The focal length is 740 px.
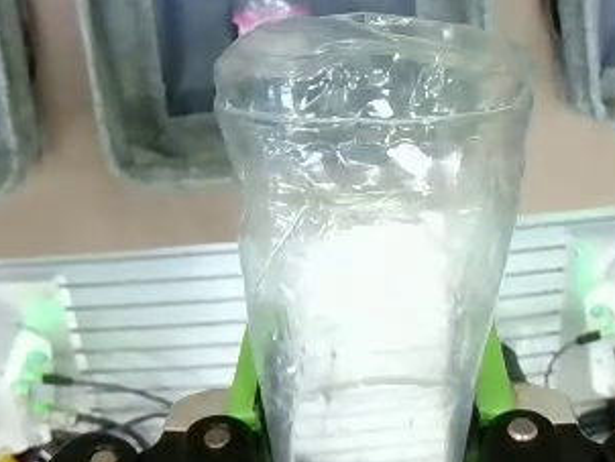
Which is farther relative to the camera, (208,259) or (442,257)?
(208,259)

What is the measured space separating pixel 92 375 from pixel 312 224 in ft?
2.71

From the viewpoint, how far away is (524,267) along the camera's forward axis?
0.84 metres

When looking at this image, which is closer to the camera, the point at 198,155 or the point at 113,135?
the point at 113,135

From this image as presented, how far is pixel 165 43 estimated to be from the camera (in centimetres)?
56.3

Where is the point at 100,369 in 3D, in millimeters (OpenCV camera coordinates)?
(-249, 170, 862)

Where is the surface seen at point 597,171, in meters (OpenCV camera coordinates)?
(0.262, -0.050, 0.632)

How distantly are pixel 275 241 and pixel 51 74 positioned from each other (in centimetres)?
52.9

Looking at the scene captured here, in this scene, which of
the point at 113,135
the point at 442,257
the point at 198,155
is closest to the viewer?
the point at 442,257

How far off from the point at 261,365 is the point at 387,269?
26 mm

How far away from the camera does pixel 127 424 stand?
0.89 meters

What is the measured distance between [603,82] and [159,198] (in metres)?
0.39

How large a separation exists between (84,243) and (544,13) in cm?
44.5

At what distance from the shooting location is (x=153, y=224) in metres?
0.64

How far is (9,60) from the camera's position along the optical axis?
0.50 m

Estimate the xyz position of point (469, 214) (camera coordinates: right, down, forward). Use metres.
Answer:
(0.023, -0.002, 0.102)

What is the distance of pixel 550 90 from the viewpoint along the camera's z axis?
1.962 feet

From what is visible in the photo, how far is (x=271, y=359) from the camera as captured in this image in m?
0.11

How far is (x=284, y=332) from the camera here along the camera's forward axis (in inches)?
4.30

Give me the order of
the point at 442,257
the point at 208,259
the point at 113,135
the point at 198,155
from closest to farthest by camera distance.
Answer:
1. the point at 442,257
2. the point at 113,135
3. the point at 198,155
4. the point at 208,259

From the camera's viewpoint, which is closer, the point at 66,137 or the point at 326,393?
the point at 326,393

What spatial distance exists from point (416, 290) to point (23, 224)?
23.31 inches

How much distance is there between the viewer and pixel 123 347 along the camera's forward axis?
85.2 cm
